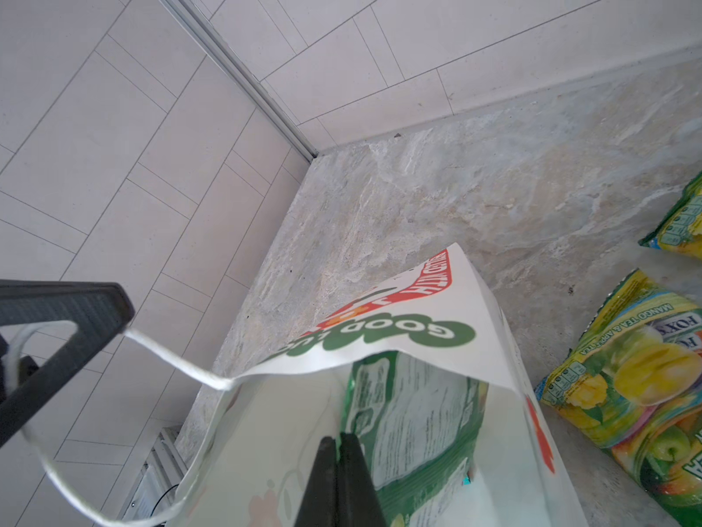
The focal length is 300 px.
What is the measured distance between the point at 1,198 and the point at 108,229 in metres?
0.138

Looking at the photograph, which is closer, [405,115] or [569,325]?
[569,325]

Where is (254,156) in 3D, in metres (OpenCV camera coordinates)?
(-0.243, -0.246, 0.742)

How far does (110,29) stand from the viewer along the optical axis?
1.749 feet

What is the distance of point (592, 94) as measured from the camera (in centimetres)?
40.0

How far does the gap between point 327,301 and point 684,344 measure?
40.4cm

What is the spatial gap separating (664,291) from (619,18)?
0.314m

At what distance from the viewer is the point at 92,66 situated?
20.47 inches

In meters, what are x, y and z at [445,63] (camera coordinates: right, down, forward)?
(0.147, -0.294, 0.498)

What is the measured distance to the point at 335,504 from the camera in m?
0.066

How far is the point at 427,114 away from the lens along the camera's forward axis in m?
0.587

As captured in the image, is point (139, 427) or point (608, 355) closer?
point (608, 355)

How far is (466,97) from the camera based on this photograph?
0.528 meters

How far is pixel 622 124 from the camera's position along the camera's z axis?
1.184ft

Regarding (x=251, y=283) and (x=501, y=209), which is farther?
(x=251, y=283)

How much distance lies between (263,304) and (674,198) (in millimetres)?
610

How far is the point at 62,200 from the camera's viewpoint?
1.645 ft

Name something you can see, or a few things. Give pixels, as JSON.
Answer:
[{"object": "green packet", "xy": [411, 410]}]
